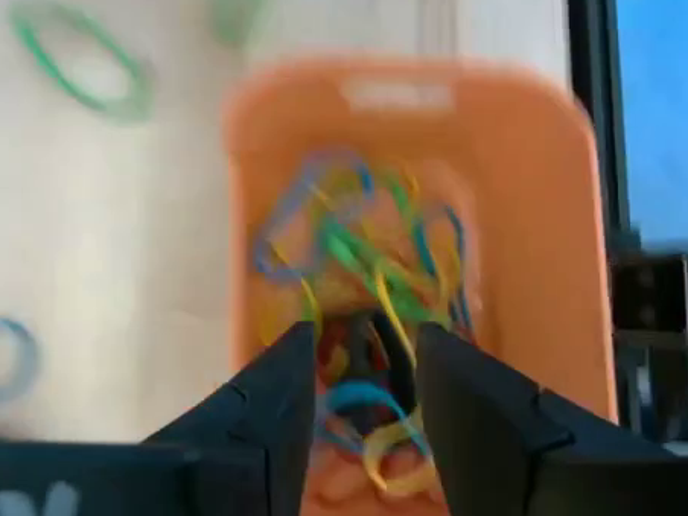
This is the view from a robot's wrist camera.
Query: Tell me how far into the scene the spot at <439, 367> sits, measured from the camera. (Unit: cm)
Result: It's 8.9 centimeters away.
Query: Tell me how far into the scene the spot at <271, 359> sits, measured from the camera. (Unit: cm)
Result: It's 8.4 centimeters away.
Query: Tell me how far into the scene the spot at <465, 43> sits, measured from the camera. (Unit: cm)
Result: It's 28.6 centimeters away.
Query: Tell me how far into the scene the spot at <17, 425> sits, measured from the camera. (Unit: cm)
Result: It's 21.5 centimeters away.
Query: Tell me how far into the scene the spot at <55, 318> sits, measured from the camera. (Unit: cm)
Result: It's 22.3 centimeters away.
